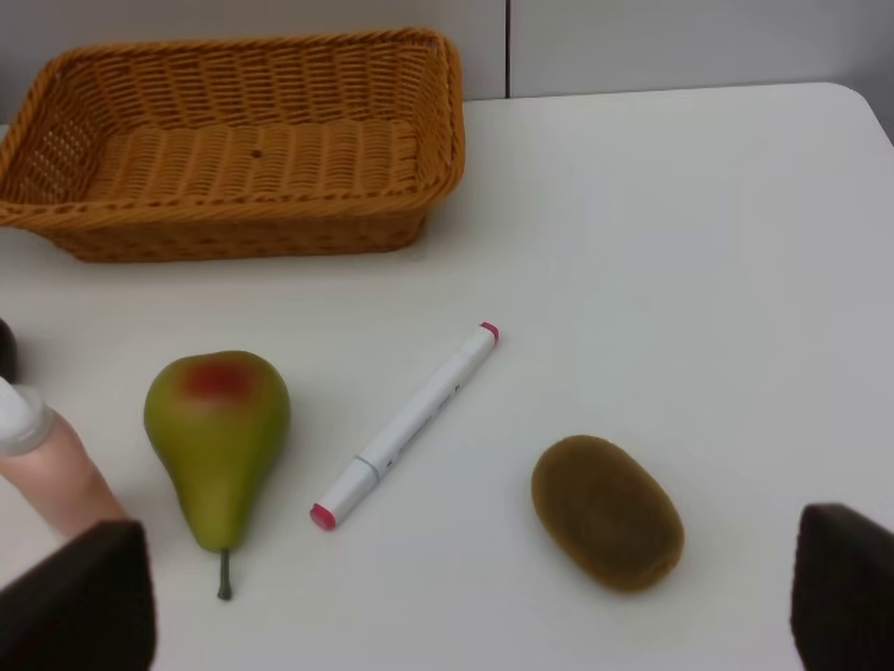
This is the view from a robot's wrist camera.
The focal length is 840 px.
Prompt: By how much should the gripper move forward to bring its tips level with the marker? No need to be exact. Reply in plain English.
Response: I'd say 0.30 metres.

